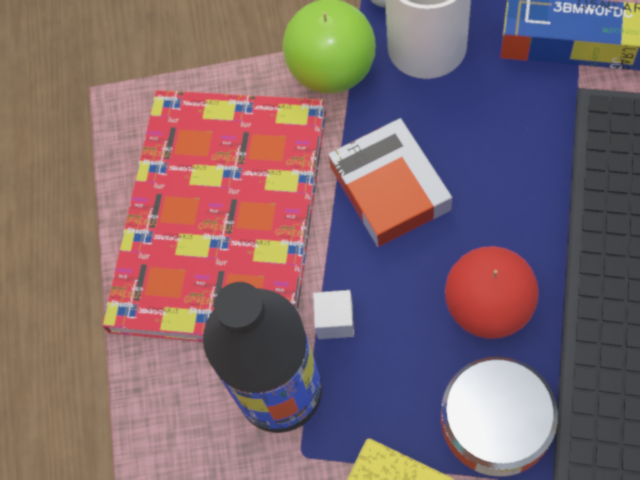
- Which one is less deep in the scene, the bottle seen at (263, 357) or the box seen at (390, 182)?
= bottle
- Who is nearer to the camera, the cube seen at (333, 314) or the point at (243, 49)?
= cube seen at (333, 314)
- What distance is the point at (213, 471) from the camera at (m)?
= 0.744
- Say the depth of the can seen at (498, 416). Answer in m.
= 0.706
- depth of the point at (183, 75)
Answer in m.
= 0.900
